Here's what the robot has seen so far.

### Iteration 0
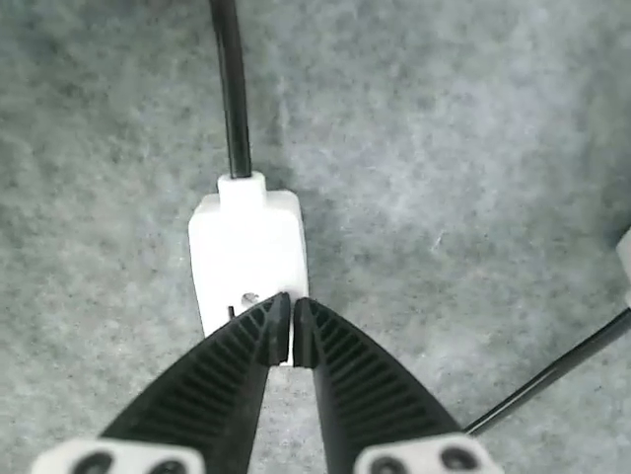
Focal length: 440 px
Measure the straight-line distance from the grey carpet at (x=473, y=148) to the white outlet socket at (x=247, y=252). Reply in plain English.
Close to 2.6 inches.
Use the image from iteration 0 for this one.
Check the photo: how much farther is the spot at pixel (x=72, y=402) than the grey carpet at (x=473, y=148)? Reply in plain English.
Approximately 1.9 inches.
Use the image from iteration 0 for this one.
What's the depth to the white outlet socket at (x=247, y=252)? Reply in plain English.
Roughly 4.5 inches.

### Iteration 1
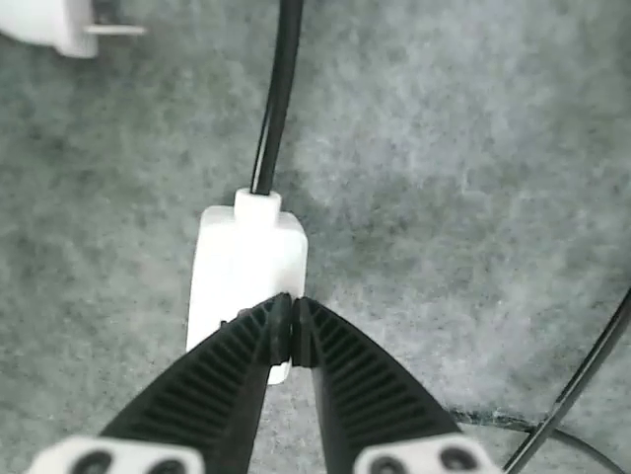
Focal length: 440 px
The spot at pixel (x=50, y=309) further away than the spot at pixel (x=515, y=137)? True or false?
true
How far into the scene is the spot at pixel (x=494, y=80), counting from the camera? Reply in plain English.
The depth is 4.5 inches.
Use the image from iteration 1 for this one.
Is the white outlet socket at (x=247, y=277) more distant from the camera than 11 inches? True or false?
false
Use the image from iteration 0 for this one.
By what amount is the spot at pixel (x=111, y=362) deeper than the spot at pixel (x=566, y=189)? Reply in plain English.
That's about 1.3 inches.
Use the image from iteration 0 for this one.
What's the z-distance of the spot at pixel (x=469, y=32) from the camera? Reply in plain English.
4.2 inches, roughly.
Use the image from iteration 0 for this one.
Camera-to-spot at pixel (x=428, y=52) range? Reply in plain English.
The camera is 4.2 inches from the spot at pixel (x=428, y=52).
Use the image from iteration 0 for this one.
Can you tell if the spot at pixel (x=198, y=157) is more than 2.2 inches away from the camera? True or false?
true
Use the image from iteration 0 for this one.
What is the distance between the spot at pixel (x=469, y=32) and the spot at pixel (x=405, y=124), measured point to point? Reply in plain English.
Straight line: 1.0 inches.
